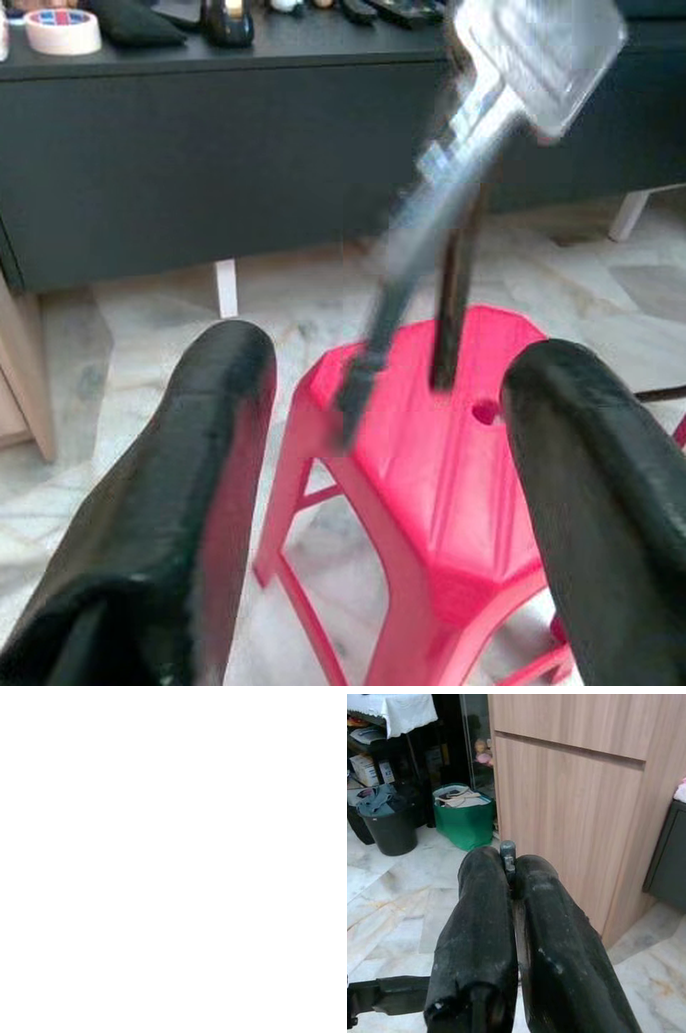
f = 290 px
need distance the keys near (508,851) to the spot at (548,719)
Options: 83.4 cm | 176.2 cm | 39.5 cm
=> 83.4 cm
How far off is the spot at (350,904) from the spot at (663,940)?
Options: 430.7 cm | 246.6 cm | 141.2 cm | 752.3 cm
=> 141.2 cm
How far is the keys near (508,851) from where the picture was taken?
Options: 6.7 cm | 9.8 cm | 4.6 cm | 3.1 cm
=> 9.8 cm
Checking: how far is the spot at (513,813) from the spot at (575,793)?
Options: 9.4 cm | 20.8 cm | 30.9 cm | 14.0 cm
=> 30.9 cm
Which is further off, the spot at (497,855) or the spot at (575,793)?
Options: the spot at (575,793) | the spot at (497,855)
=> the spot at (575,793)
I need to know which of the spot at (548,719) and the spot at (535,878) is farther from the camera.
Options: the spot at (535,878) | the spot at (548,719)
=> the spot at (548,719)
